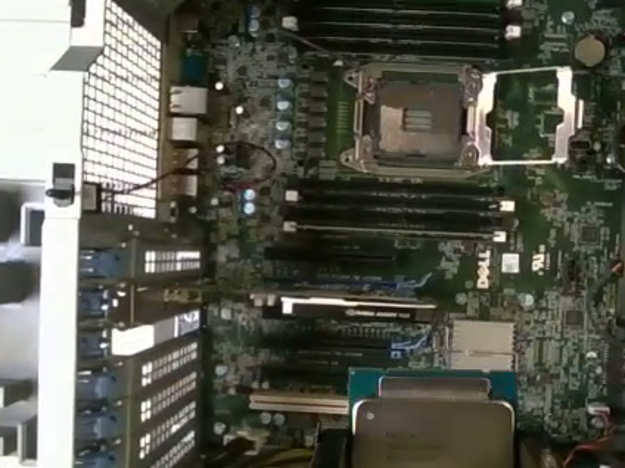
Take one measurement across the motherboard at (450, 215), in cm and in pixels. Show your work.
Actual size ≈ 29.0 cm
Edges: (201, 215), (619, 215)
Size in the image = 619 - 201 = 418 px
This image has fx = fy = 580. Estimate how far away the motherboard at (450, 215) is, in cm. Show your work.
Depth = focal length · actual size / size in the image = 580 · 29.0 / 418 = 40.2 cm
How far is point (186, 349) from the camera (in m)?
0.38
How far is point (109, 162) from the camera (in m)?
0.30
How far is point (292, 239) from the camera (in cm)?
40.3
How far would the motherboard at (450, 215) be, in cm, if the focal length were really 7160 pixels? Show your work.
Depth = focal length · actual size / size in the image = 7160 · 29.0 / 418 = 496.7 cm
